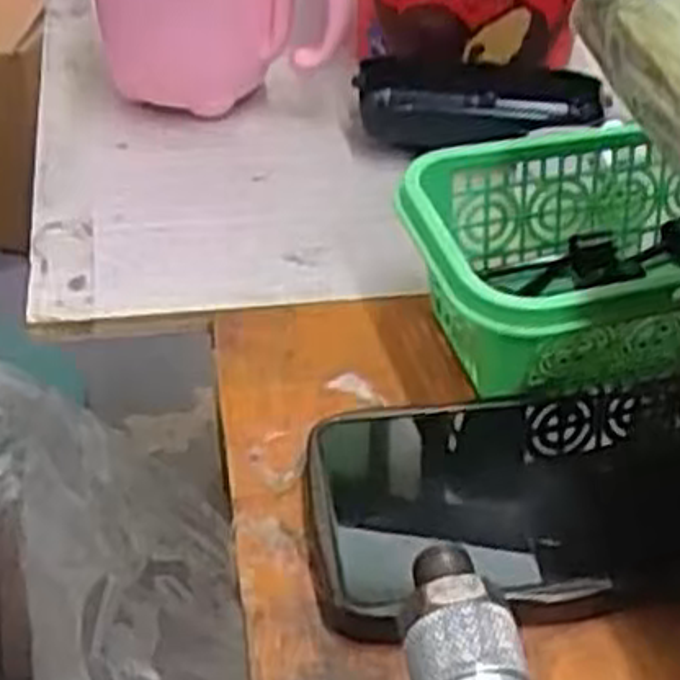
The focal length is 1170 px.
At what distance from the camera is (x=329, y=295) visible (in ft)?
1.45

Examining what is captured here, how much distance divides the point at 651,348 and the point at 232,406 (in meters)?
0.14

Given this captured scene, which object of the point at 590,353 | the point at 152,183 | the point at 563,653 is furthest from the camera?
the point at 152,183

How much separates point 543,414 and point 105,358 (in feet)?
3.84

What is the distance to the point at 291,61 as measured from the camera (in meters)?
0.53

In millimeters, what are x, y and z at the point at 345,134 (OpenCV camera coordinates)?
(3, -93, 527)

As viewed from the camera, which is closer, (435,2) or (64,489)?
(435,2)

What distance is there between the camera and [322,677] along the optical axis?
312 mm

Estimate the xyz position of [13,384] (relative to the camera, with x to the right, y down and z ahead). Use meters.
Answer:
(-0.211, 0.029, 0.786)

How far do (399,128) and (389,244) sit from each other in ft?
0.32

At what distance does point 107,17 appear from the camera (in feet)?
1.83

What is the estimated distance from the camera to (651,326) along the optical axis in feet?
1.21

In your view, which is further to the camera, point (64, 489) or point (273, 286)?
point (64, 489)

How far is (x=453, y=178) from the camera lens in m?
0.41

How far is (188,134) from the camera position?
0.52 meters

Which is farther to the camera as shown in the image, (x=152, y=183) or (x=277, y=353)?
(x=152, y=183)

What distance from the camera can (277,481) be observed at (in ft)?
1.19

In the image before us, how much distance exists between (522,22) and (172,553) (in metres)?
0.41

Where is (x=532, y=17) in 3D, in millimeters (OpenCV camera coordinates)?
(87, -146, 520)

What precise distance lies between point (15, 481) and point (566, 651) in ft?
1.55

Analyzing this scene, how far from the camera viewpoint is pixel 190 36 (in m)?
0.53

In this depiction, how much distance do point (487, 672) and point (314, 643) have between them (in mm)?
100

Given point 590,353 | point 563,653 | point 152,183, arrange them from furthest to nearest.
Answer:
point 152,183 → point 590,353 → point 563,653
